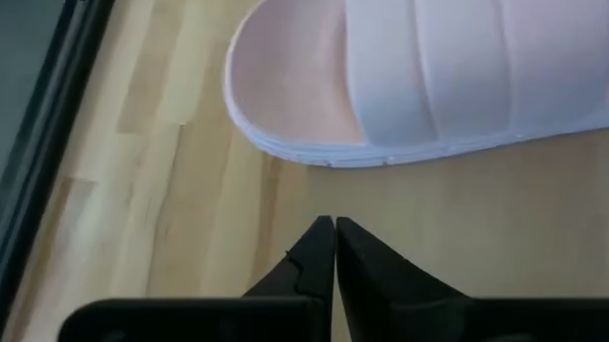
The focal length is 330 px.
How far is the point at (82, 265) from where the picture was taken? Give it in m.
0.315 m
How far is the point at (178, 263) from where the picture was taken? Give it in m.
0.301 m
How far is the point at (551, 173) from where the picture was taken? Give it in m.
0.270 m
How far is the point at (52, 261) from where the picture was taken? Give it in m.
0.321 m
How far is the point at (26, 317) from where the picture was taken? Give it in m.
0.309 m
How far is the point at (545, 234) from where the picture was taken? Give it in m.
0.258 m
